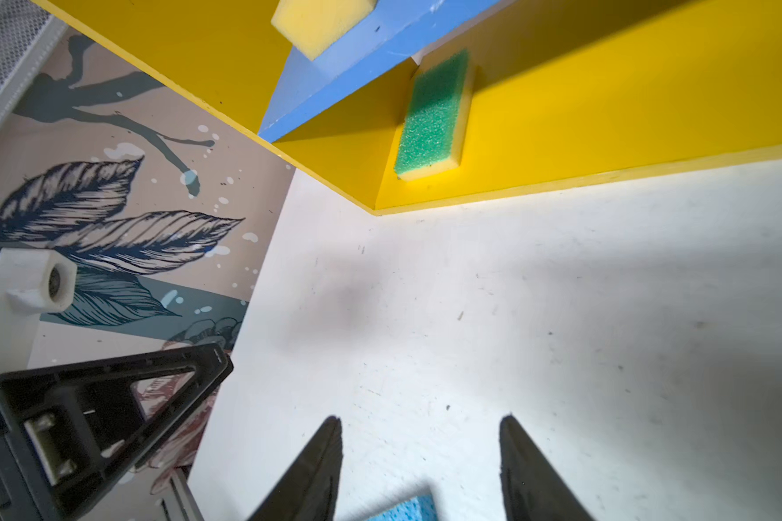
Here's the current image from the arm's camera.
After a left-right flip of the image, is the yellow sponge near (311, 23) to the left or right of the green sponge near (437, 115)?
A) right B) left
A)
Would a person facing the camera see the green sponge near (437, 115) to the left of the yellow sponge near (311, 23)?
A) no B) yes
B)
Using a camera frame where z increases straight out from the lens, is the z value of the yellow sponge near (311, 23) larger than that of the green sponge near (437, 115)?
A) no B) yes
A)
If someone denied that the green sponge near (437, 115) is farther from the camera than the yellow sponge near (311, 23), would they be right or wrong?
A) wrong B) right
A)
